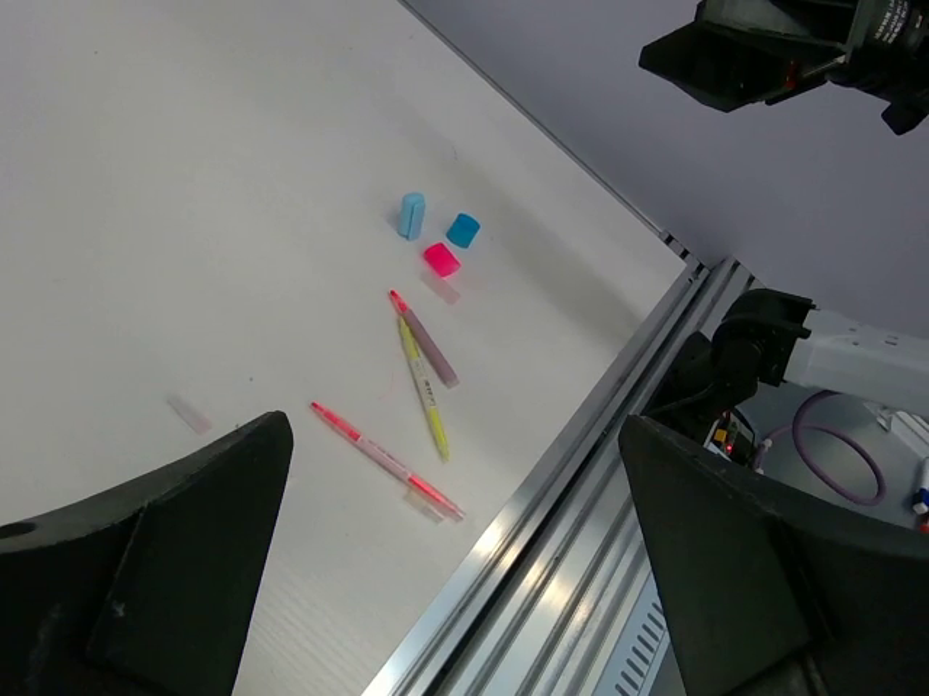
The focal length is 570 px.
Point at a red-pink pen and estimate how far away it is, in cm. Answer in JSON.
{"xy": [379, 456], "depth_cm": 42.9}
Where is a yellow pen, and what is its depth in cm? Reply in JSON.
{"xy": [417, 369], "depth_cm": 48.6}
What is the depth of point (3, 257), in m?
0.390
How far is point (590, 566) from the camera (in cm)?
46.6
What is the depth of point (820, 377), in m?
0.488
